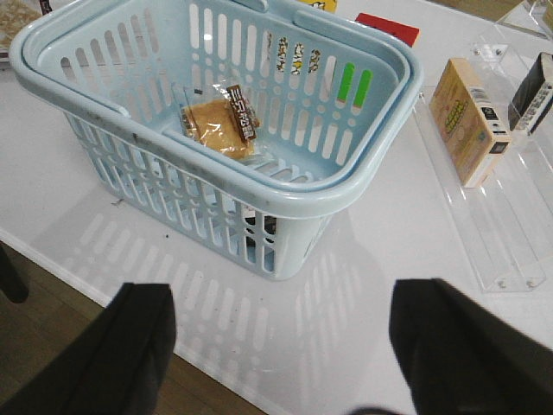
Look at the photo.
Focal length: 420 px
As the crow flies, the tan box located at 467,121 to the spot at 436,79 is 18.1 cm.
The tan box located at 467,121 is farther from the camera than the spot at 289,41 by 8.0 cm.
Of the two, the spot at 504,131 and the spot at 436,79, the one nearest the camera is the spot at 504,131.
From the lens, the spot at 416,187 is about 53.4 cm away.
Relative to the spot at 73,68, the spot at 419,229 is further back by 9.8 cm.
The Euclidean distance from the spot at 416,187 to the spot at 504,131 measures 11.3 cm.
